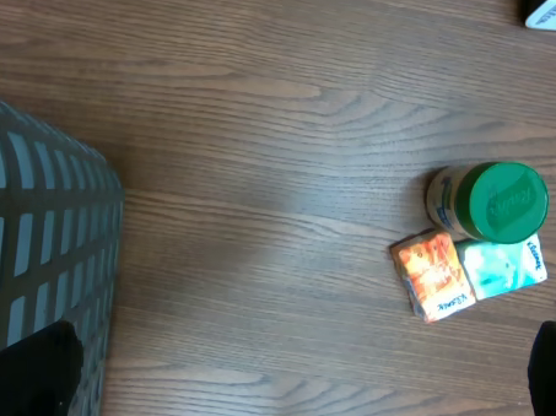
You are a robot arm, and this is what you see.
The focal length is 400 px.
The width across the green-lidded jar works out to 6.1 cm.
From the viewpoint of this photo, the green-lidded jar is 30.8 cm away.
